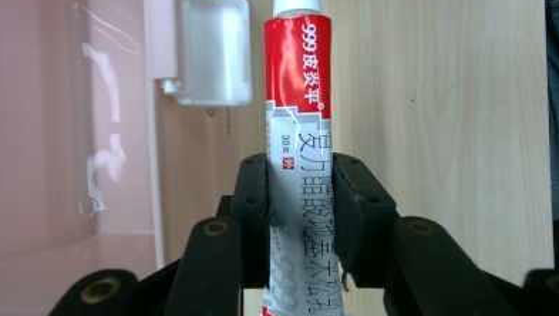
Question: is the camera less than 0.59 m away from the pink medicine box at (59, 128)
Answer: yes

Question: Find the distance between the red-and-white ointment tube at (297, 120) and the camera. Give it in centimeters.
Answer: 8.5 cm

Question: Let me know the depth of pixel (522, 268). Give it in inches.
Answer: 8.1 in

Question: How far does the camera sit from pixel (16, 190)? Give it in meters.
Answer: 0.207 m

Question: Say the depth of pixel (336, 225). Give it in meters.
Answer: 0.088 m

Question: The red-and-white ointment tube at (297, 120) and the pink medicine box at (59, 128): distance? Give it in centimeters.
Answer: 24.1 cm

